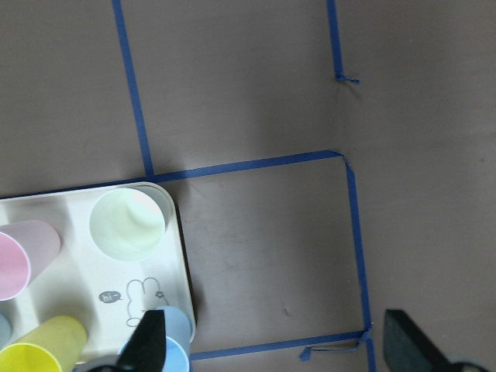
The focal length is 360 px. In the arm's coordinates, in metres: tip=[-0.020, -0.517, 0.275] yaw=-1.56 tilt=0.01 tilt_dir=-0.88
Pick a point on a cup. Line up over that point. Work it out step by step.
Cup: pixel (52, 346)
Going straight down, the gripper lands at: (259, 210)
Error right in the picture ≈ -0.228 m
Error up in the picture ≈ -0.132 m
Picture right, in the arm's axes = (cos(yaw), sin(yaw)) = (cos(-1.56), sin(-1.56)) = (0.011, -1.000)
Picture up, in the arm's axes = (-sin(yaw), cos(yaw)) = (1.000, 0.011)
Move = error right * picture right + error up * picture up = -0.228 * (0.011, -1.000) + (-0.132) * (1.000, 0.011) = (-0.135, 0.227) m
Goal = tip + move = (-0.020, -0.517) + (-0.135, 0.227) = (-0.155, -0.290) m
Distance to move = sqrt((-0.135)^2 + 0.227^2) = 0.264 m
Lined up to begin with (within 0.02 m)? 0.264 >= 0.02, so no
